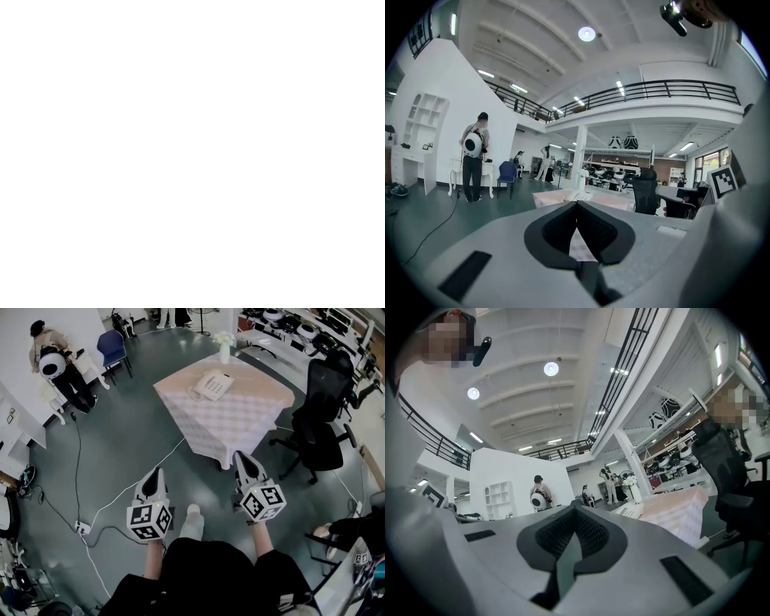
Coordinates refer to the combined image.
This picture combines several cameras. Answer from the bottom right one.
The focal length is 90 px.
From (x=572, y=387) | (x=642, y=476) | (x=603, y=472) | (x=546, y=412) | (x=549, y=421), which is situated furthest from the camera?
(x=549, y=421)

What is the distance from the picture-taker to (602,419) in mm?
3621

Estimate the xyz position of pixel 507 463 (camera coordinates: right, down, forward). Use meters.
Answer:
(-2.452, 0.107, 2.774)

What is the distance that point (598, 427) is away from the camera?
4136 mm

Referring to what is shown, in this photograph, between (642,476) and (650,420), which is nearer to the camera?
(650,420)

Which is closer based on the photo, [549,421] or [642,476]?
[642,476]

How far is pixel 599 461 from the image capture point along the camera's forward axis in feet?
20.171

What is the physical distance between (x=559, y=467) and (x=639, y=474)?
96.82 inches

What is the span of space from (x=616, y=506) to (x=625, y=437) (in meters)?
2.561

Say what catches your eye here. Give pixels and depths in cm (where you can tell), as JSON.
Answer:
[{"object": "draped table", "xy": [674, 515]}, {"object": "telephone", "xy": [629, 512], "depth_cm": 51.5}]

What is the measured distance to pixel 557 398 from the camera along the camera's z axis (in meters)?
4.922

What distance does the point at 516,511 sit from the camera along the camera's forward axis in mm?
2351

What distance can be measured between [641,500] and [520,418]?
6.931 meters

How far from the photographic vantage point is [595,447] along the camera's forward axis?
4303 millimetres

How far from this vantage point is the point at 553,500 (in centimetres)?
251.0

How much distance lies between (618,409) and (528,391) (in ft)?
15.612

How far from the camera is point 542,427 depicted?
21.464ft

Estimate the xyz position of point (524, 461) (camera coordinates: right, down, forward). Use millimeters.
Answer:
(-1803, -1, 2930)
